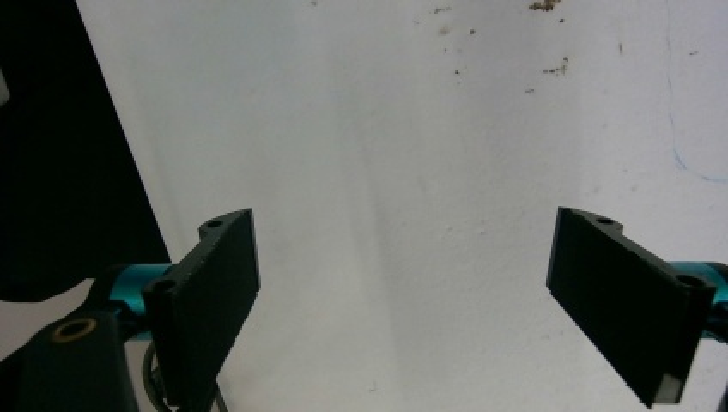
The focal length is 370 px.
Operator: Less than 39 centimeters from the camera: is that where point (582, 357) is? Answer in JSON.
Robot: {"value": true}
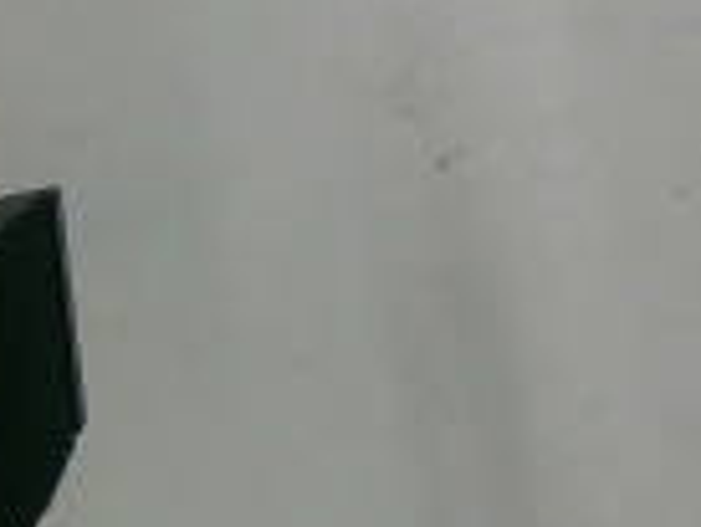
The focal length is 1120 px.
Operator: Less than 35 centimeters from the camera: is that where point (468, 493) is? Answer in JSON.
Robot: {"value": true}
